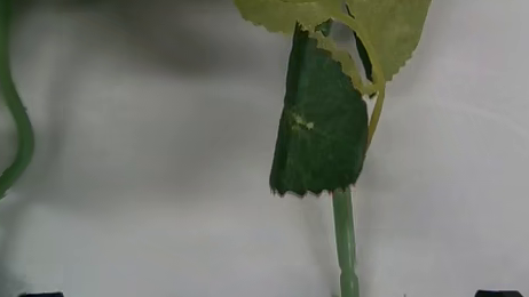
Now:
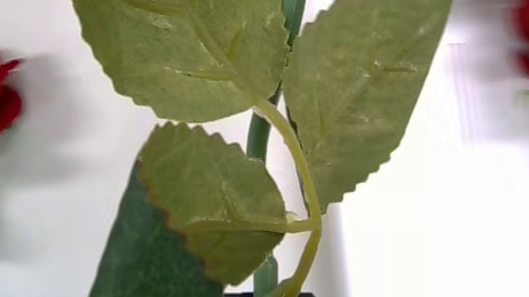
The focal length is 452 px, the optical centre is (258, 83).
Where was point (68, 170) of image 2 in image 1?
[241, 66]
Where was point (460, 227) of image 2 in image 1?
out of view
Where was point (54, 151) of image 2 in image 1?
[219, 23]
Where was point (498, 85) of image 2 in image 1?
out of view
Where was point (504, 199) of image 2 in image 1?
out of view
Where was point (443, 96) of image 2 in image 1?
out of view
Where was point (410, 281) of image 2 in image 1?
out of view
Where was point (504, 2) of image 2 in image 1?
out of view
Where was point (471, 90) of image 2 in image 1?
out of view
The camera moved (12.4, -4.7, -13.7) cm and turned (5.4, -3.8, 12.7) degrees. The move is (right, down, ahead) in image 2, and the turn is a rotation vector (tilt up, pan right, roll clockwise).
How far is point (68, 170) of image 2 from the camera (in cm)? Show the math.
Same point in image 1: (241, 66)
Lens distortion: small
Without the rotation = (241, 66) rotated by (-5.4, 3.8, -12.7) degrees = (272, 109)
Parallax in x = 272 - 68 = 204 px
Pixels from centre = 272 - 258 = 14 px
Depth = (focal length · move right - pixels from centre · move ahead) / parallax = (452 · 12.4 - 14 · (-13.7)) / 204 = (5604.8 - (-191.8)) / 204 = 5796.6 / 204 = 28.4 cm
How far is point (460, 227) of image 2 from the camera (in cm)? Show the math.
Same point in image 1: out of view, so can't triangulate
Depth ≈ 24.0 cm
